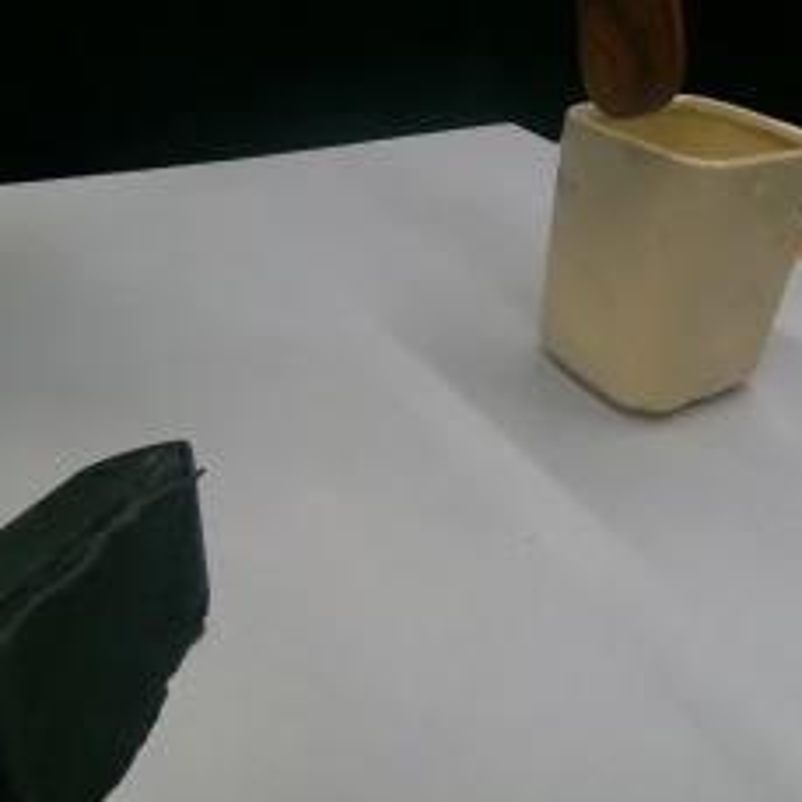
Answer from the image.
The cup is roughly 95 millimeters across.
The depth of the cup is 259 millimeters.
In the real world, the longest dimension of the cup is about 137 millimeters.
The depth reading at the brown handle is 250 millimeters.
